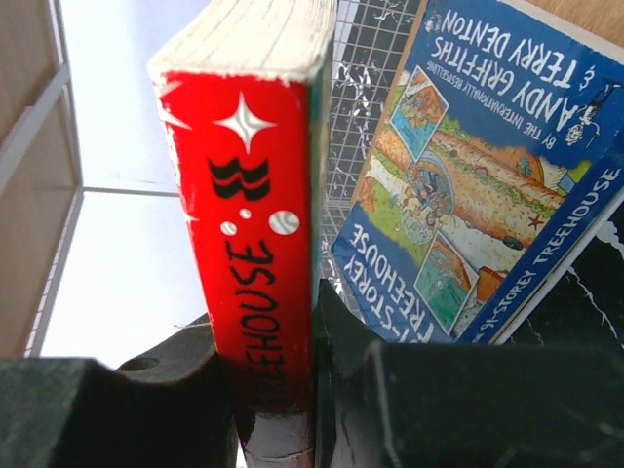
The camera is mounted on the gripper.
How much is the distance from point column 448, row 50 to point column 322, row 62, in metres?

approx. 0.180 m

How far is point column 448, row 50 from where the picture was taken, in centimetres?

approx. 20.7 cm

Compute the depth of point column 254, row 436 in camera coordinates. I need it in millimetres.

approx. 106 mm

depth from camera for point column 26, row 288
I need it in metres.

approx. 0.216 m

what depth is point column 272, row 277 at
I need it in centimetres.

approx. 7.0 cm

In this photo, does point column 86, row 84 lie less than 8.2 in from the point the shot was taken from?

no

